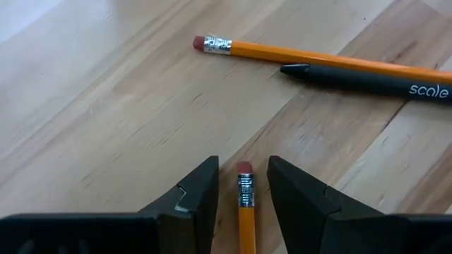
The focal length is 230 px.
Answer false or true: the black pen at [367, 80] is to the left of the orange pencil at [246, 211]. False.
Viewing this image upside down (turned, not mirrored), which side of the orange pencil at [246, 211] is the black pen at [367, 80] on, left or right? Left.
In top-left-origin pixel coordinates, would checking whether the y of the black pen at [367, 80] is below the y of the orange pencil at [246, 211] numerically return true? Yes.
